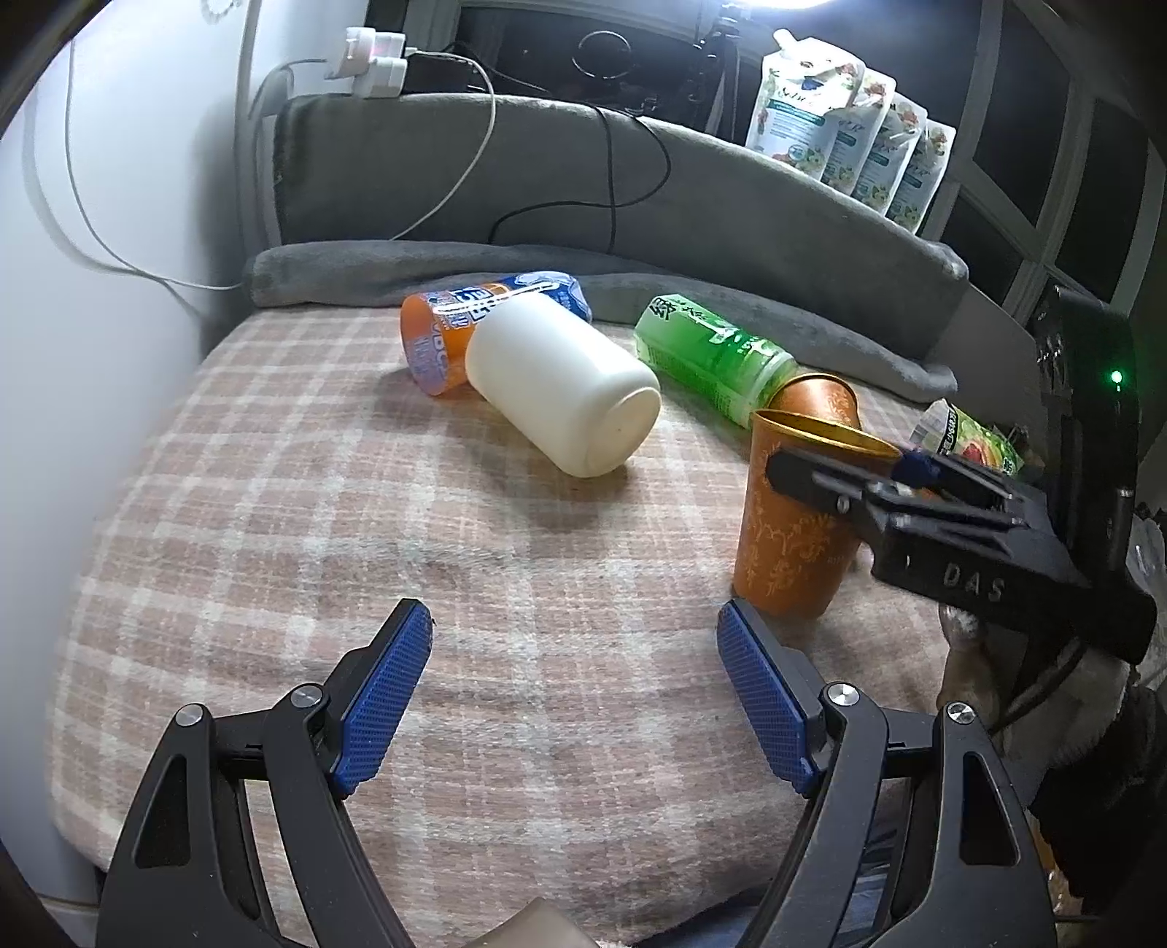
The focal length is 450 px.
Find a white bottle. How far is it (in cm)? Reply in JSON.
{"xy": [581, 396], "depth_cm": 20.3}
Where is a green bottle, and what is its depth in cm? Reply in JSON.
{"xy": [731, 367], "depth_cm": 28.4}
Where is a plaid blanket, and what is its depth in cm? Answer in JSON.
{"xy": [573, 755], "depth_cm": 14.4}
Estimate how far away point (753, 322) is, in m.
0.40
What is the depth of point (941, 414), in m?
0.28
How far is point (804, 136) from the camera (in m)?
0.37
